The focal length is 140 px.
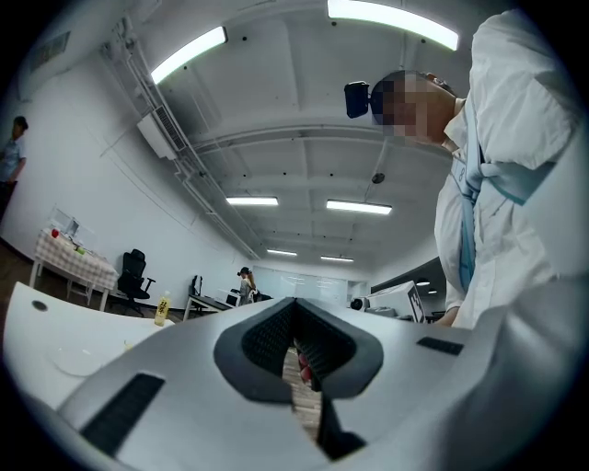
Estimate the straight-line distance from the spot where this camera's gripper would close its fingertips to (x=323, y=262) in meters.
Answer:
5.817

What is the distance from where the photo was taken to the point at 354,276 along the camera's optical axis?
529.1 centimetres

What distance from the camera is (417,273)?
2.900 meters

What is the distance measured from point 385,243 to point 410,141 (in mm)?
3756

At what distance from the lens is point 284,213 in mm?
4396

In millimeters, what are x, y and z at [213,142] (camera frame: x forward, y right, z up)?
(2054, -1461, 1648)

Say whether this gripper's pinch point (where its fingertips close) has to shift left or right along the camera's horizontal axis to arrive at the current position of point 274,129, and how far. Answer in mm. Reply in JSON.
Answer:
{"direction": "left", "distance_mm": 318}

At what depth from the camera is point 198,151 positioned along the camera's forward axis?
242.1 centimetres

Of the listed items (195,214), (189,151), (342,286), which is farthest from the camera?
(342,286)

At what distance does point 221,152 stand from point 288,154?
1.491 meters

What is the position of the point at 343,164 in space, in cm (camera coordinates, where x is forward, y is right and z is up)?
(248.8, 96.7, 134.8)

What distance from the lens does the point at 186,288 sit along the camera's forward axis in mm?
3015

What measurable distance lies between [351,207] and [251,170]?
2331 millimetres

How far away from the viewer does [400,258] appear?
11.529ft

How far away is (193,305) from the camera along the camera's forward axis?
295.3 cm

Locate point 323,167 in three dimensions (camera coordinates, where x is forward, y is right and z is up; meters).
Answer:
(2.669, 0.594, 1.332)

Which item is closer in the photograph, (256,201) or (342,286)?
(256,201)

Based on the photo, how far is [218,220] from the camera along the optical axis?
12.152ft

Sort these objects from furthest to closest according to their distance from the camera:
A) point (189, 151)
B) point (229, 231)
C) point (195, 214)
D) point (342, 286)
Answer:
1. point (342, 286)
2. point (229, 231)
3. point (195, 214)
4. point (189, 151)

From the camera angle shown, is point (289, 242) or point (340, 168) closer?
point (340, 168)

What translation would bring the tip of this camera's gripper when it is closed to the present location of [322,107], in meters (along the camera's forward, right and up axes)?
(1.452, 0.392, 1.847)

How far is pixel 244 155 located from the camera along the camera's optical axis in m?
2.614

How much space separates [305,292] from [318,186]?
4.045 m

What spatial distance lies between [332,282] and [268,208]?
3781 millimetres

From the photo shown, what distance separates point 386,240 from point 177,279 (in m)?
6.657

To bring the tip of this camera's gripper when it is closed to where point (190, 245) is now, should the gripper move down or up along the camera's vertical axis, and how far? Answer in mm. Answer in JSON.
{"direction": "down", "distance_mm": 279}

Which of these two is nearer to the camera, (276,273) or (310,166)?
(310,166)
